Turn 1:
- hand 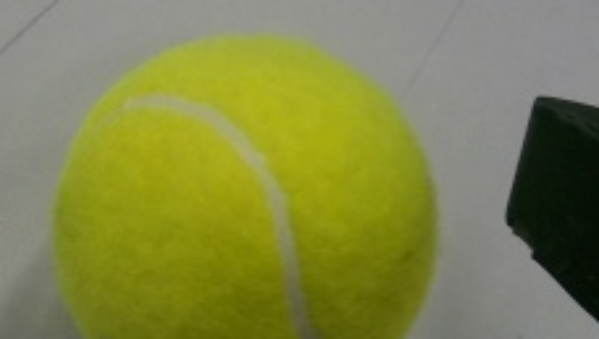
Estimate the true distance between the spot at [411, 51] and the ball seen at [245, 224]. Approximately 11.9 cm
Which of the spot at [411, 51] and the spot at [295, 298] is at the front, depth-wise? The spot at [295, 298]
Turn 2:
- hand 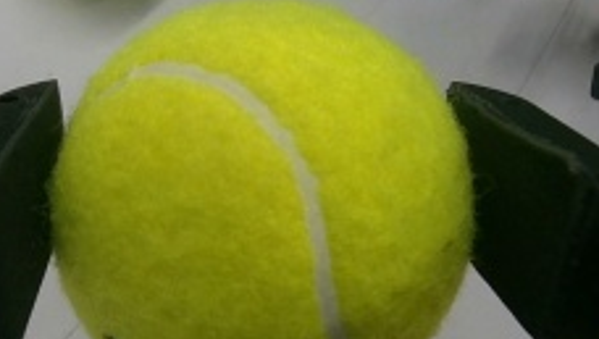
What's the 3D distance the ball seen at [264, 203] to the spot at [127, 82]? Approximately 2.8 cm
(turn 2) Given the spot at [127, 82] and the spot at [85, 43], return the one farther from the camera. The spot at [85, 43]
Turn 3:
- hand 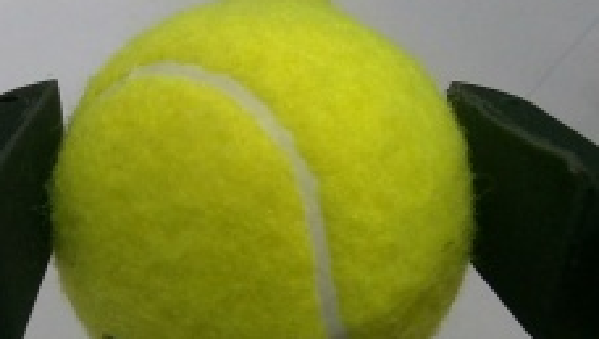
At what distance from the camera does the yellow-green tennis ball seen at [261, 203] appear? Approximately 7.5 cm
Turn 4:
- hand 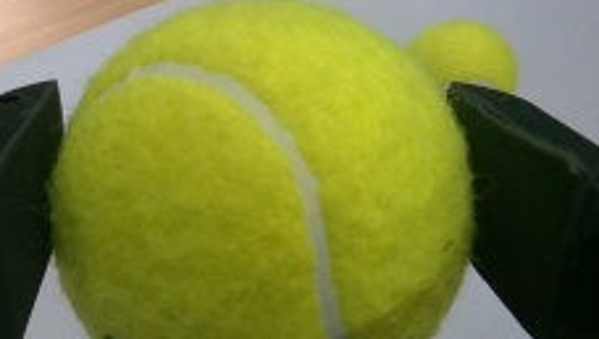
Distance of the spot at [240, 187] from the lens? Approximately 7.6 cm
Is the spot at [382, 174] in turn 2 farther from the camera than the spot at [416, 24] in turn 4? Nope
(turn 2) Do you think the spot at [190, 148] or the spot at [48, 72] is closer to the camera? The spot at [190, 148]
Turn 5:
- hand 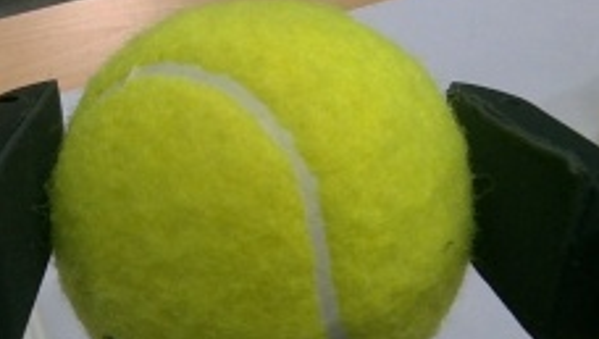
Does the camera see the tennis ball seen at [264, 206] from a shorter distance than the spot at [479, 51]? Yep
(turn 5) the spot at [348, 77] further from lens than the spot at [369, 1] Nope
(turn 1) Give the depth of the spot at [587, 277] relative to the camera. Approximately 8.5 cm
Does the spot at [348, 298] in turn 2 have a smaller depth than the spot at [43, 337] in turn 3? Yep
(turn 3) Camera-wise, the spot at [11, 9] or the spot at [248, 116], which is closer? The spot at [248, 116]
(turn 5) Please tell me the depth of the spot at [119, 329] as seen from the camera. Approximately 8.4 cm
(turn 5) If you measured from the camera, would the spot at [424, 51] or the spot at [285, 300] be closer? The spot at [285, 300]
